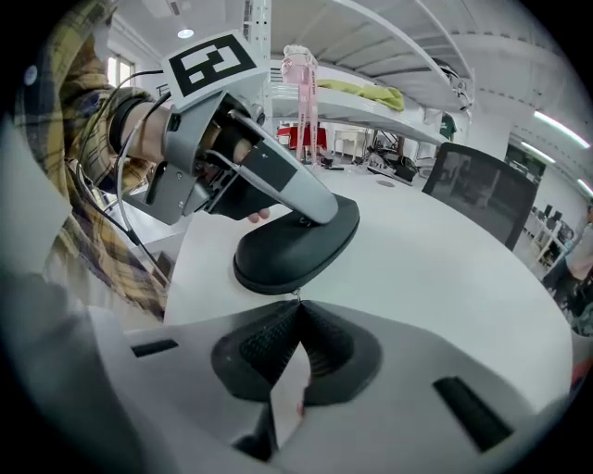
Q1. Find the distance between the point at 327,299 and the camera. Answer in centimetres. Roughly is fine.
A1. approx. 12 cm

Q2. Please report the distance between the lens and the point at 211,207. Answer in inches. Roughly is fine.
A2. approx. 6 in

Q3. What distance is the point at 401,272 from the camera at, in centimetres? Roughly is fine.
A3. approx. 14 cm

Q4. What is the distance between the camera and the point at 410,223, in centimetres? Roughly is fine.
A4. approx. 22 cm

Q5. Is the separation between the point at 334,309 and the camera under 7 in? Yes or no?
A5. yes

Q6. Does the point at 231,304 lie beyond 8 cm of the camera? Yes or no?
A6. yes

